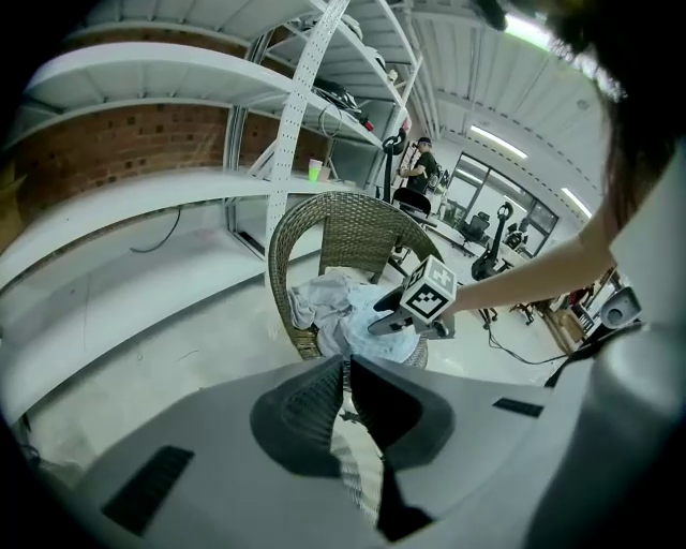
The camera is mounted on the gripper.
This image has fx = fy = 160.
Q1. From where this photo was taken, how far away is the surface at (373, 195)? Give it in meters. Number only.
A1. 1.45

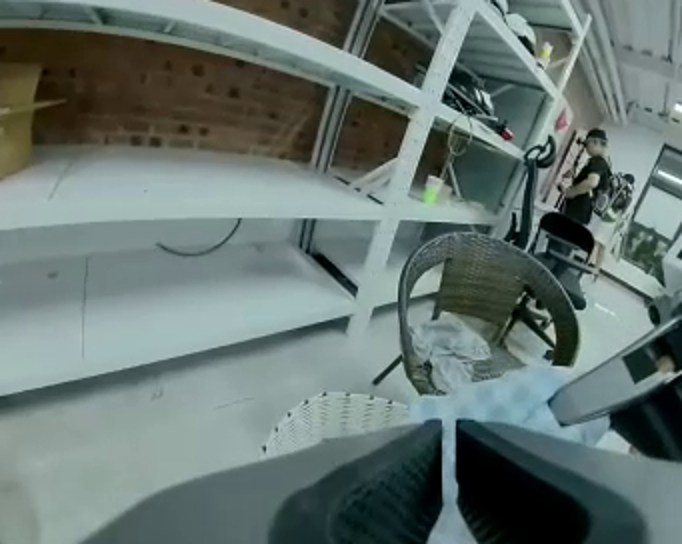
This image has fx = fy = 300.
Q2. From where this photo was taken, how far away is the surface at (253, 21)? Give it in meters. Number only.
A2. 0.56

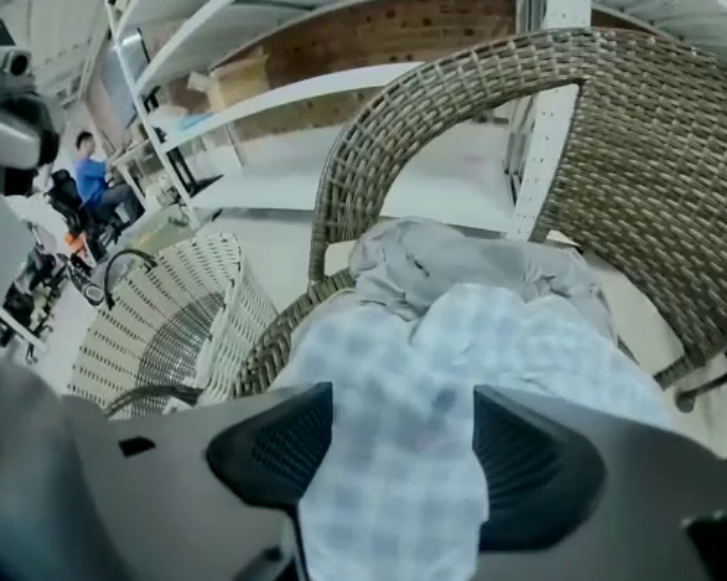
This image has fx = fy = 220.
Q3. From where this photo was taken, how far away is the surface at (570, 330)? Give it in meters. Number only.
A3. 0.14

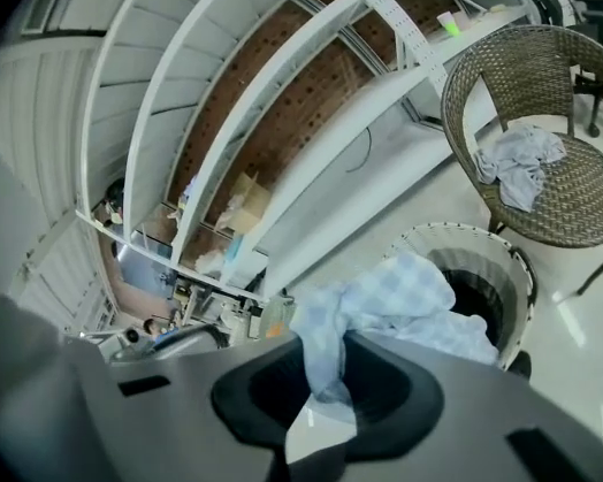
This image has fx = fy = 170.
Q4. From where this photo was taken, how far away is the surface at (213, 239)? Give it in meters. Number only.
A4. 1.95

